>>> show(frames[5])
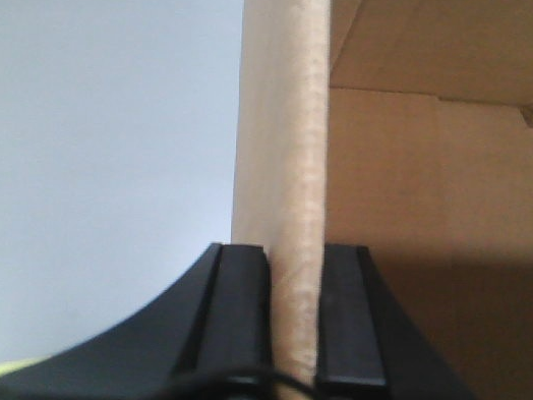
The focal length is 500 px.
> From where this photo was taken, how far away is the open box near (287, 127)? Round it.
Approximately 4 inches.
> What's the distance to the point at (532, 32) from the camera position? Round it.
Approximately 12 inches.
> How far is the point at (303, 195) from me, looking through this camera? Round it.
Approximately 4 inches.
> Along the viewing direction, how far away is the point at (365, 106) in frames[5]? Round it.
Approximately 14 inches.
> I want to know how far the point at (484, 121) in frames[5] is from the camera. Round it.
Approximately 15 inches.
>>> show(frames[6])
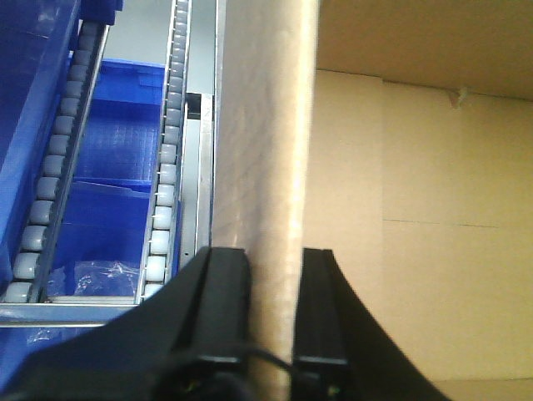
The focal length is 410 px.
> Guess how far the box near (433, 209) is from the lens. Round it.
Approximately 14 inches.
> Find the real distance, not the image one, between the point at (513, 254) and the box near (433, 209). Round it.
Approximately 4 inches.
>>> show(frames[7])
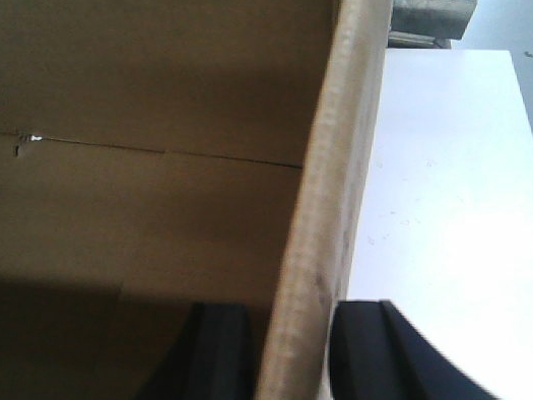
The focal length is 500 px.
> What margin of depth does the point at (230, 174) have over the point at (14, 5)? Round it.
Approximately 4 inches.
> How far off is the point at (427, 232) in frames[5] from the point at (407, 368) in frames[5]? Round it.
Approximately 11 inches.
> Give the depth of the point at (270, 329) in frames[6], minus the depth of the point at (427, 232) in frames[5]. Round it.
-10 inches.
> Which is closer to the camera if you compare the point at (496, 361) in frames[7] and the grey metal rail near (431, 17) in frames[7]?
The point at (496, 361) in frames[7].
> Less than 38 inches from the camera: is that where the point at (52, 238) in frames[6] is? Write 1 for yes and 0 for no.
1
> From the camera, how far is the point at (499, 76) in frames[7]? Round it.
Approximately 27 inches.
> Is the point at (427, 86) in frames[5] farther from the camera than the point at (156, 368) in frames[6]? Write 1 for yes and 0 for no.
1
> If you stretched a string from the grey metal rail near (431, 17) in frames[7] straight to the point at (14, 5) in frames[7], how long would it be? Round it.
Approximately 26 inches.
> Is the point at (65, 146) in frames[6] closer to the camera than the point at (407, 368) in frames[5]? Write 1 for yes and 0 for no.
0
